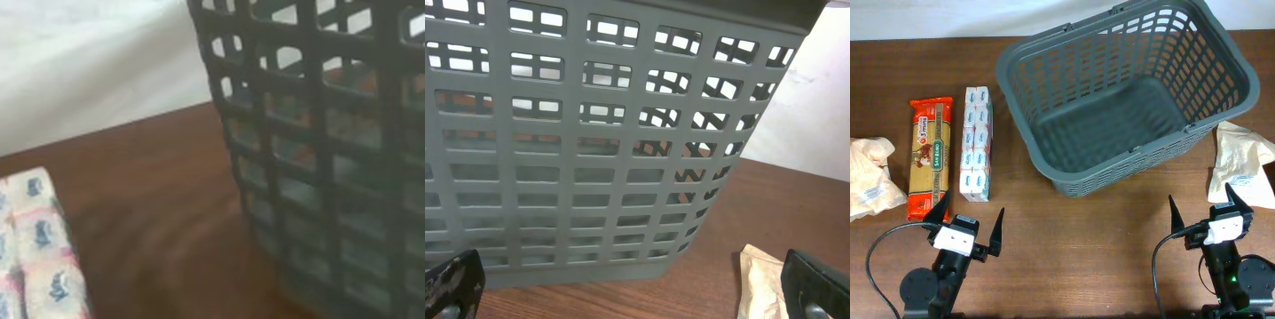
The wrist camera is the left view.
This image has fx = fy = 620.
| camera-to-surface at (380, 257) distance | 28.4 centimeters |
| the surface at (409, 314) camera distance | 28.3 centimeters |
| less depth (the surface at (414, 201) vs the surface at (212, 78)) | the surface at (414, 201) |
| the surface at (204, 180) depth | 51.4 centimeters |
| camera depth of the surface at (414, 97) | 22.2 centimeters |
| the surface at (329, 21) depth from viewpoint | 23.2 centimeters |
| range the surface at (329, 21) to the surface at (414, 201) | 8.0 centimeters |
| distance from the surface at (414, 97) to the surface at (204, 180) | 30.5 centimeters |
